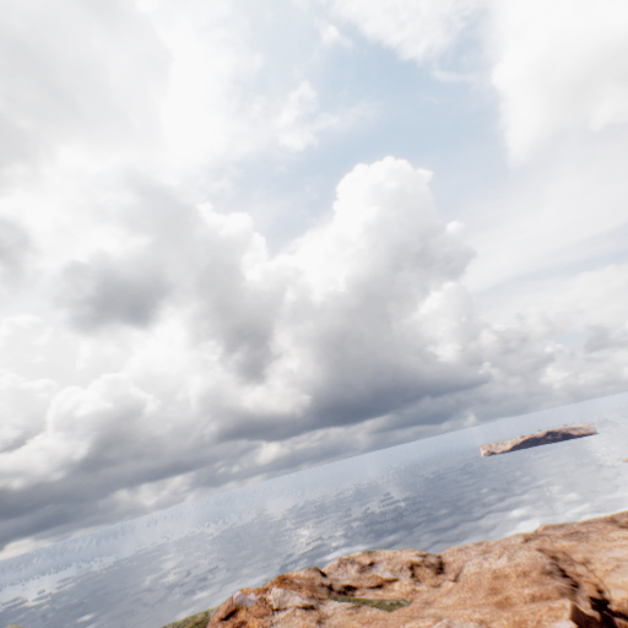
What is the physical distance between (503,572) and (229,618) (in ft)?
71.0

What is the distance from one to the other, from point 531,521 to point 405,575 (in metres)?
58.7

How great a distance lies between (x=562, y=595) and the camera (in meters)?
26.6

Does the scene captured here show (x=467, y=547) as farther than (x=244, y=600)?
Yes

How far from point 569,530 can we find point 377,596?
27138 millimetres

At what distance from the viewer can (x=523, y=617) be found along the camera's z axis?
2058 cm

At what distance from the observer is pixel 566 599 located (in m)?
22.9

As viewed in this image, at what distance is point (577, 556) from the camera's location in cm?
3649

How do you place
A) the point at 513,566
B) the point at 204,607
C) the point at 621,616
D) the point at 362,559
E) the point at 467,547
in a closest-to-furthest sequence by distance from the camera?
the point at 621,616
the point at 513,566
the point at 362,559
the point at 467,547
the point at 204,607

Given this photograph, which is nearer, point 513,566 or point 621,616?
point 621,616

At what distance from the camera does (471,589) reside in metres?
30.5

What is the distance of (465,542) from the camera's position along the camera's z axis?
7755 cm

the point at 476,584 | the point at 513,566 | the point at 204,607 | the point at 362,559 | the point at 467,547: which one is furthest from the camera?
the point at 204,607

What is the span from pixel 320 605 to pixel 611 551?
2857 centimetres

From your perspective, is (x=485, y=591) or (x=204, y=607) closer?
(x=485, y=591)

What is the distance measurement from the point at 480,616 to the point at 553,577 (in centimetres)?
1330

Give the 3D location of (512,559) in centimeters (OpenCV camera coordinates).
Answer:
(1772, 2249, 3638)

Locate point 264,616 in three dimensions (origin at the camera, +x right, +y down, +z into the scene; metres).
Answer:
(-2.99, 17.56, 22.21)

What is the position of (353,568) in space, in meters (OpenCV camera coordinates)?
(3.53, 24.12, 36.78)

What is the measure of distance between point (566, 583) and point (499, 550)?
31.9 ft

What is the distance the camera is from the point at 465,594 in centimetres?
3006

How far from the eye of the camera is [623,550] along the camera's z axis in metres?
36.6

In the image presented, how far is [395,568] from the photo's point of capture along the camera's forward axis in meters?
38.3
